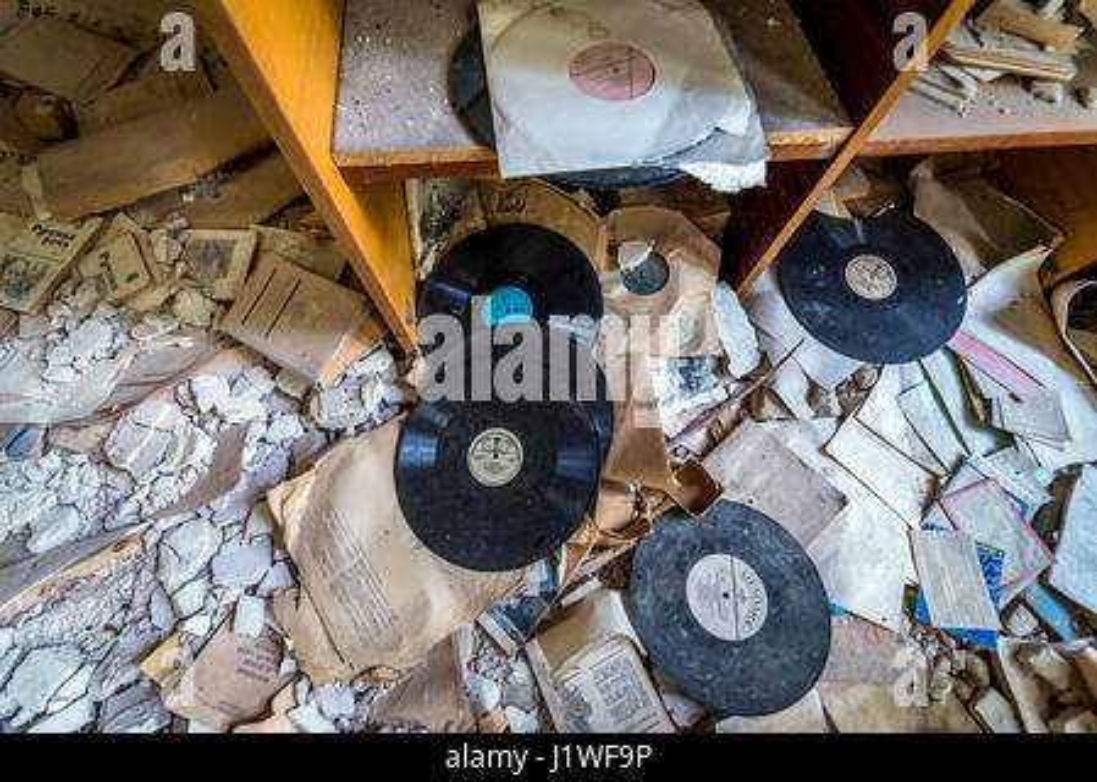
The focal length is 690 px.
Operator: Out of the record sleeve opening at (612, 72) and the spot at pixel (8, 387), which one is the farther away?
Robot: The spot at pixel (8, 387)
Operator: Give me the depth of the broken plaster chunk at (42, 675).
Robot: 0.774 meters
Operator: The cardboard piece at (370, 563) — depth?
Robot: 0.827 meters
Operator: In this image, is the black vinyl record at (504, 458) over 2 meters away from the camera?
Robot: No
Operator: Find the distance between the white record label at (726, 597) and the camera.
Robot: 0.837 meters
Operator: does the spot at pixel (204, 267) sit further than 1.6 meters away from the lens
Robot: No
